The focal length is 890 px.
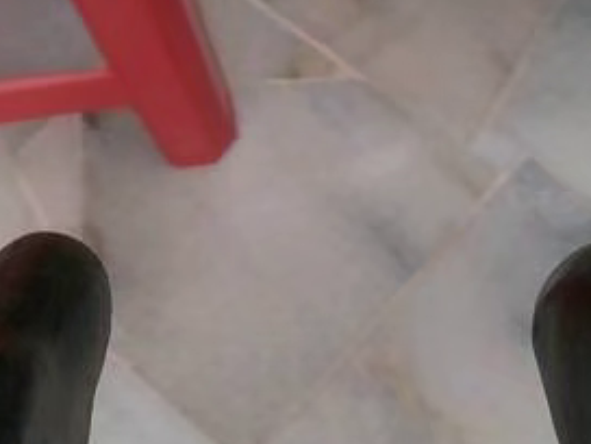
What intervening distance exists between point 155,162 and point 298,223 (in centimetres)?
13.2

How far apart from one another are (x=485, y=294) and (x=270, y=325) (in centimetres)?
16.7

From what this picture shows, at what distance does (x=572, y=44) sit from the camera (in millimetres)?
759

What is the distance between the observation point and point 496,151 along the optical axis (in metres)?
0.73

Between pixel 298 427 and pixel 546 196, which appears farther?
pixel 546 196

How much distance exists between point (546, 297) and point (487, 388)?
0.57m

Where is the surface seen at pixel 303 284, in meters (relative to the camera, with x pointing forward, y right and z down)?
(0.691, 0.004, 0.049)

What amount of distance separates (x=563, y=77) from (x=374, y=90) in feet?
0.52

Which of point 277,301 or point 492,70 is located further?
point 492,70

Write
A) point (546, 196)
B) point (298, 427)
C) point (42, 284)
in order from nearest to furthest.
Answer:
point (42, 284), point (298, 427), point (546, 196)

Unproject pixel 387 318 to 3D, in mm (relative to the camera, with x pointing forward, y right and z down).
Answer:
(678, 69, 74)

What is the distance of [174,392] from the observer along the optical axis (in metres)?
0.66

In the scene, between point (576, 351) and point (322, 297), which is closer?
point (576, 351)

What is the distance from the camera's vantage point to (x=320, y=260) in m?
0.70

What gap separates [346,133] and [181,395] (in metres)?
0.25

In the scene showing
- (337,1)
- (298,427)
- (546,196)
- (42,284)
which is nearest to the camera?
(42,284)

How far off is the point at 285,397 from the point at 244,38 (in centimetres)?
31.7

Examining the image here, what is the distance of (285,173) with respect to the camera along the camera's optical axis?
0.73 metres

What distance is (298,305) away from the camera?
684mm

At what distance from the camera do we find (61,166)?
73.9 centimetres

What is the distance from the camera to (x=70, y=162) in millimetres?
740

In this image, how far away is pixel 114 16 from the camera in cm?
54.4

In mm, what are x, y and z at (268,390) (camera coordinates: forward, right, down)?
(660, -22, 127)
